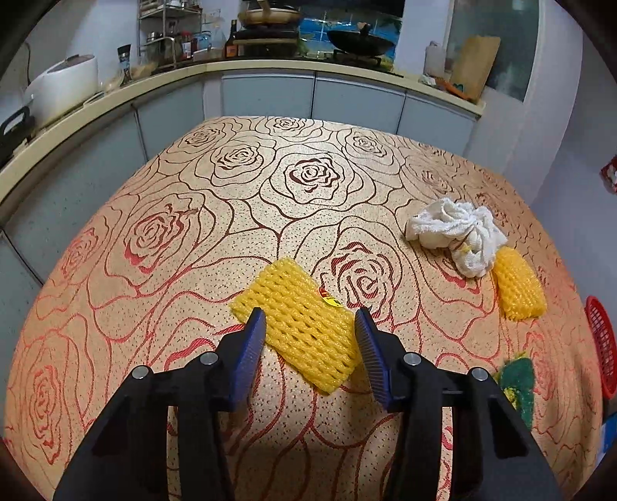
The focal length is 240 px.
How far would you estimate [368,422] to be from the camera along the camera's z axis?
99 millimetres

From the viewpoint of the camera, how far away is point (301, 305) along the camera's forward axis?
137 millimetres

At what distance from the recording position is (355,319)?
12.4 cm

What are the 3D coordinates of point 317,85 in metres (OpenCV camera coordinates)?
(0.035, -0.644, 0.727)

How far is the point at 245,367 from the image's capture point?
0.08 m

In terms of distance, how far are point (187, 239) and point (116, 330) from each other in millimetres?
91

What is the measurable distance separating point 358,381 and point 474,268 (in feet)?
0.42

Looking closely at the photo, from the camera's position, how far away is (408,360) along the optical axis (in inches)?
2.94

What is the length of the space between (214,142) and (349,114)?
712 mm

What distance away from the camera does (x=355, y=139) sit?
1.124 ft

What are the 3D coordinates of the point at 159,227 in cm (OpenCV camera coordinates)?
(-13.1, -2.6, 17.8)

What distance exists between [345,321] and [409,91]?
976 mm

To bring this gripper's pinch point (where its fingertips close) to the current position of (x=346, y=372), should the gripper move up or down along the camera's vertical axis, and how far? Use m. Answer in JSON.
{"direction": "down", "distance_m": 0.027}

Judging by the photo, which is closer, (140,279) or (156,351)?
(156,351)

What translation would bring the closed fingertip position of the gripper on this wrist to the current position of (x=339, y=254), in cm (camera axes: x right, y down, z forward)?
(2.3, -3.6, 4.5)

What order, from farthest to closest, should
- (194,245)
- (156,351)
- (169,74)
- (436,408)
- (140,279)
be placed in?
(169,74)
(194,245)
(140,279)
(156,351)
(436,408)

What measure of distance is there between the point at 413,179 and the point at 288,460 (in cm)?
30.8

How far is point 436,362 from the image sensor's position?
123 millimetres

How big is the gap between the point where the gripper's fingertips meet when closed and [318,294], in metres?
0.02

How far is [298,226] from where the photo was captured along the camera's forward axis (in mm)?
192

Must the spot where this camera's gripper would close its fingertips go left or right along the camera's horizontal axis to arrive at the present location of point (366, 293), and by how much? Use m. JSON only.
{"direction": "right", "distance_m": 0.040}

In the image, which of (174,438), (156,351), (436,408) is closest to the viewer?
(436,408)

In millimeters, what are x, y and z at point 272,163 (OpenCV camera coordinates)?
(-42, -107, 259)

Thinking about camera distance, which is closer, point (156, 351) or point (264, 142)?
point (156, 351)

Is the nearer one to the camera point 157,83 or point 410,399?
point 410,399

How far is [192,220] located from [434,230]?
197 millimetres

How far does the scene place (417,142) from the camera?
376 millimetres
